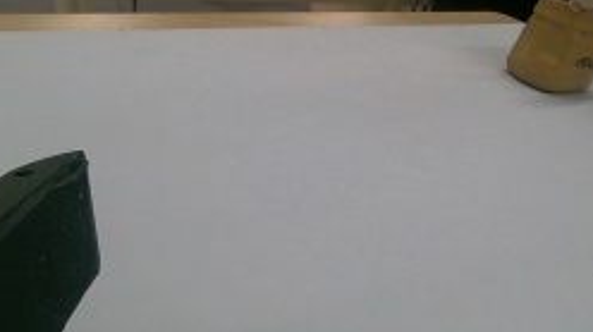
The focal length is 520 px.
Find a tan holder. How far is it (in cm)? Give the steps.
Pixel: (563, 46)
Endpoints: (540, 90), (580, 11)
Size in the image = √((580 - 540)² + (90 - 11)²) = 89 px
Physical size ≈ 7.2 cm
Depth = focal length · physical size / size in the image = 520 · 7.2 / 89 = 42.1 cm
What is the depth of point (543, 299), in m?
0.236
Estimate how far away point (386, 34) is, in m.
0.521
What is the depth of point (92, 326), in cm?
18.6
